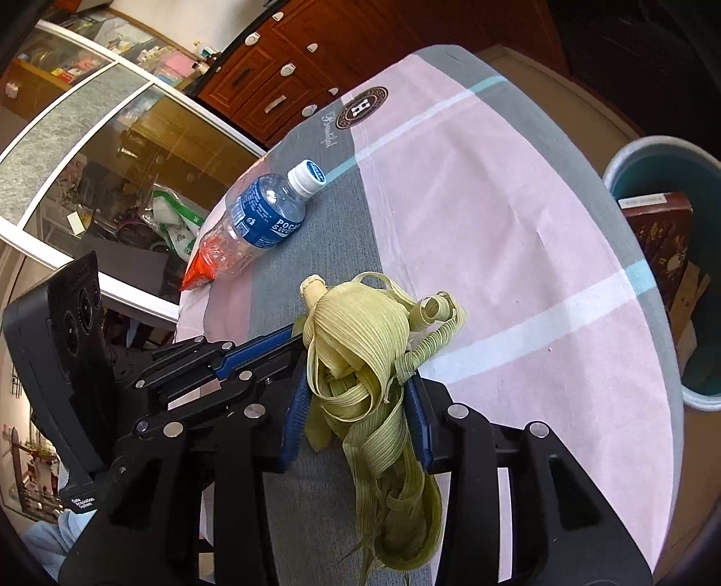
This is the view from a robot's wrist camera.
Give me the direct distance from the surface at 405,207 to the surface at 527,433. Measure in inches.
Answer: 6.5in
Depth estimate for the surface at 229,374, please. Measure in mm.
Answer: 137mm
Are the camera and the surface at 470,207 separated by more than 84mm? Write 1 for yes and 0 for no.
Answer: 1
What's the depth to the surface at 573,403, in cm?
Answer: 8.7cm
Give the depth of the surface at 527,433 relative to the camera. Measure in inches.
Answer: 2.5in
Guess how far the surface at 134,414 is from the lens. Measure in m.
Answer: 0.094m
